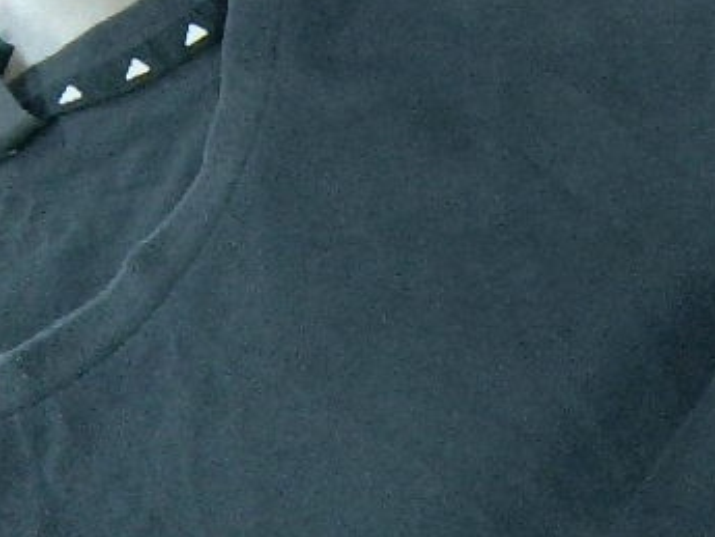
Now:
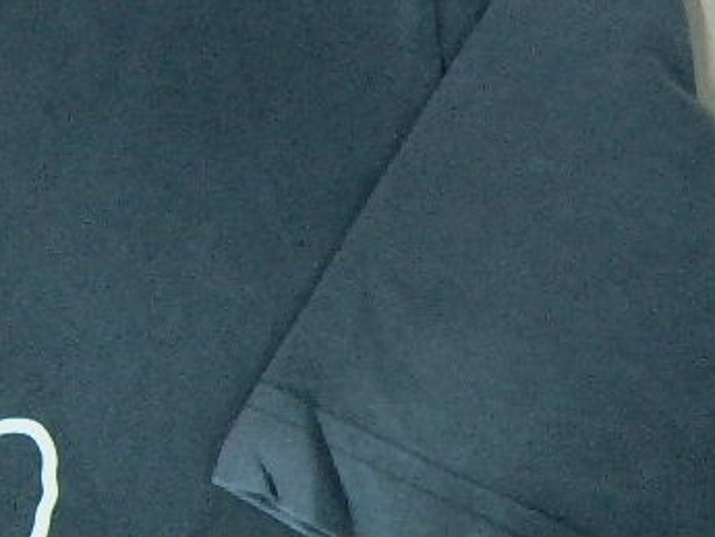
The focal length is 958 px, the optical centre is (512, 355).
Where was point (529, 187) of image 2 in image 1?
out of view
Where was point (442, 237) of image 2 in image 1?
out of view
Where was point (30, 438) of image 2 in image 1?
out of view
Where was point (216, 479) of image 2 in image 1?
out of view
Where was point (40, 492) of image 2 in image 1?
out of view
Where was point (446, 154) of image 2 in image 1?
out of view
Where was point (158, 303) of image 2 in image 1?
out of view
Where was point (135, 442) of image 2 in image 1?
out of view
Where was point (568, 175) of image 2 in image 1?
out of view
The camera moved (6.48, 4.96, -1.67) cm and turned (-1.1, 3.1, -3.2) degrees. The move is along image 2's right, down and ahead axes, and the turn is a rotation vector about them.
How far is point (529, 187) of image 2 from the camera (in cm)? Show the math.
Match in image 1: out of view, so can't triangulate
Depth by eye ≈ 21.2 cm
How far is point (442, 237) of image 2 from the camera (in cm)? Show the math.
Match in image 1: out of view, so can't triangulate
Depth by eye ≈ 21.4 cm
